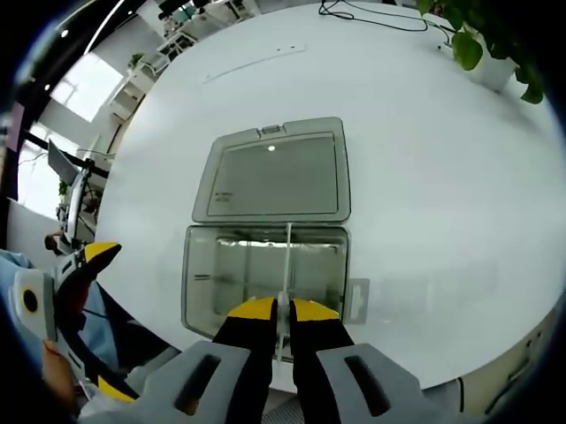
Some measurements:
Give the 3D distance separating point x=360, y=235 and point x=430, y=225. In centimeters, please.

Roughly 7.8 cm

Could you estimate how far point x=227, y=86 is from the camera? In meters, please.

Roughly 0.308 m

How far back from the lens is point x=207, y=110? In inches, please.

Roughly 11.9 in

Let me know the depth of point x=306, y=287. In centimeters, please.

Roughly 17.2 cm

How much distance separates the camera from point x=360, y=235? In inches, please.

Roughly 6.7 in

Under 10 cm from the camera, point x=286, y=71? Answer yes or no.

No

